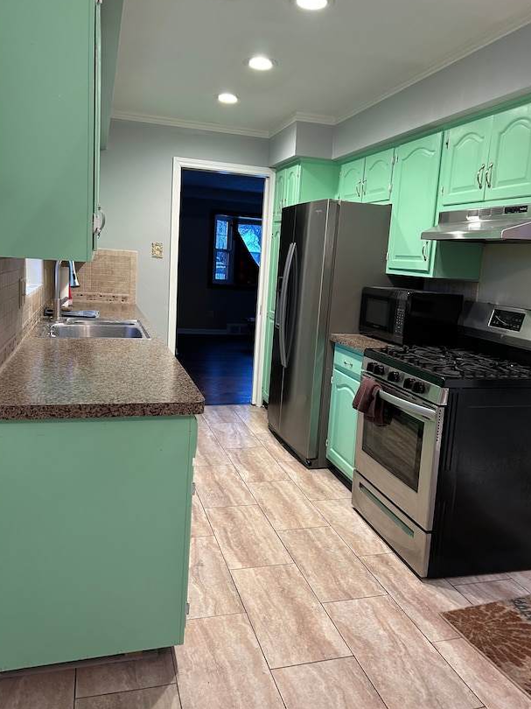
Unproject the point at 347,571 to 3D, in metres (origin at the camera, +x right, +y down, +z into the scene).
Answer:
(0.36, 0.95, 2.40)

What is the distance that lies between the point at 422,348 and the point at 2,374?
2055mm

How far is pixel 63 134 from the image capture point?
4.51 feet

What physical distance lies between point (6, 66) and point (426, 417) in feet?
6.21

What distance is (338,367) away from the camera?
11.3 feet

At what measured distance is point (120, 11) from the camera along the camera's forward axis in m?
2.01

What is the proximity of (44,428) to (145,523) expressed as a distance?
42 centimetres

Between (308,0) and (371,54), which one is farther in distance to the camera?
(371,54)

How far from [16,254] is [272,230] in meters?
3.57

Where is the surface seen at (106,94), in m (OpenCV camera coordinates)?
(-0.84, -1.37, 2.87)

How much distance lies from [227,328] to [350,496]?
21.3 ft

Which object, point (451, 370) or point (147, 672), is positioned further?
point (451, 370)

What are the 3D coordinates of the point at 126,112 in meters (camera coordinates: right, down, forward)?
(-1.09, -1.90, 4.26)

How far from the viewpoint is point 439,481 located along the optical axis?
7.54 feet

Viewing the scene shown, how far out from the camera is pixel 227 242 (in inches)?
360

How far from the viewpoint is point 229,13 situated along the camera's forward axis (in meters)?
2.43

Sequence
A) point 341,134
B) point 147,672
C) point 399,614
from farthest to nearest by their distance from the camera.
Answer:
point 341,134 → point 399,614 → point 147,672

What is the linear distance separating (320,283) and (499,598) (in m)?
1.98

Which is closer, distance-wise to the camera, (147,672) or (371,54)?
(147,672)

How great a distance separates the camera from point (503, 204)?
250cm

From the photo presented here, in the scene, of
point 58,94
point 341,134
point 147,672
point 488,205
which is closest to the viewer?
point 58,94

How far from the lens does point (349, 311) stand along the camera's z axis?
138 inches

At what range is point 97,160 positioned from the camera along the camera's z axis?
67.7 inches
